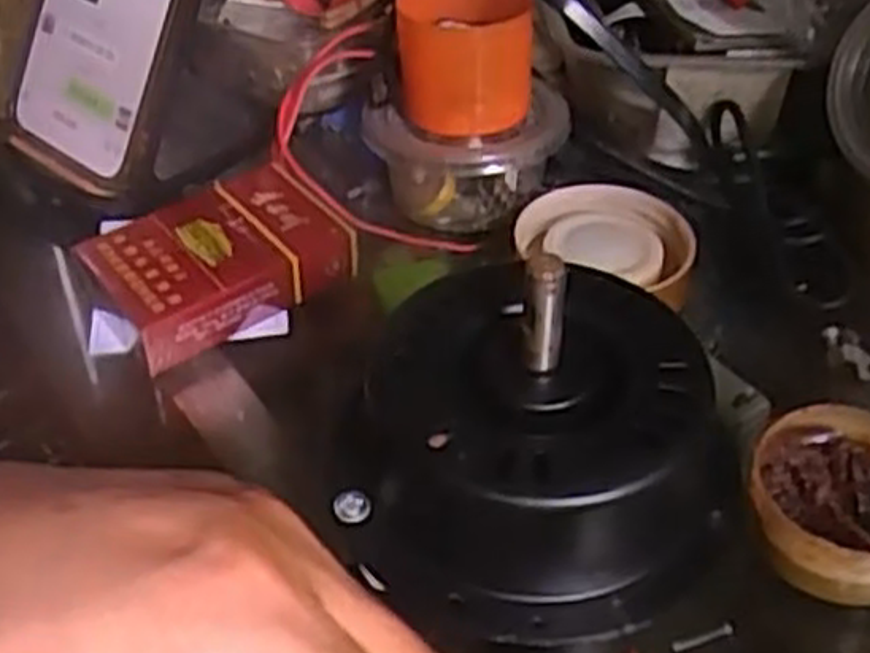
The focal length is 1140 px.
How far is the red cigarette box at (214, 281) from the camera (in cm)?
41.6
